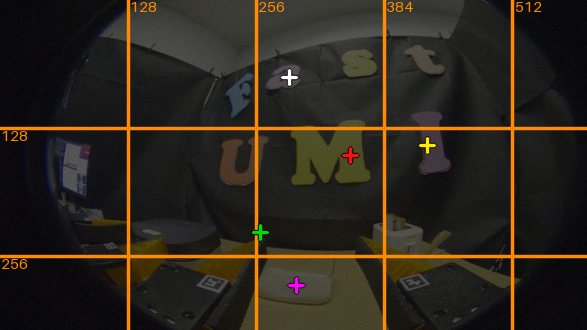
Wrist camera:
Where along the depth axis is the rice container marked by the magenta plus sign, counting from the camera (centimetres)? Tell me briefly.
34.8cm from the camera.
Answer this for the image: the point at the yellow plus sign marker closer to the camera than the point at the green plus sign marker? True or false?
true
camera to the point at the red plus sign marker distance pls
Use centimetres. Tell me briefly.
Roughly 77.1cm.
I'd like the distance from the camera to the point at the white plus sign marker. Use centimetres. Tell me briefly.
It's roughly 102.3cm from the lens.
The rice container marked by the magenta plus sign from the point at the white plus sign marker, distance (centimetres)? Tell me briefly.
Best guess: 116.8cm.
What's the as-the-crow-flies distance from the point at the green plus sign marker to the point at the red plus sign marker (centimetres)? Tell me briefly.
approx 62.6cm
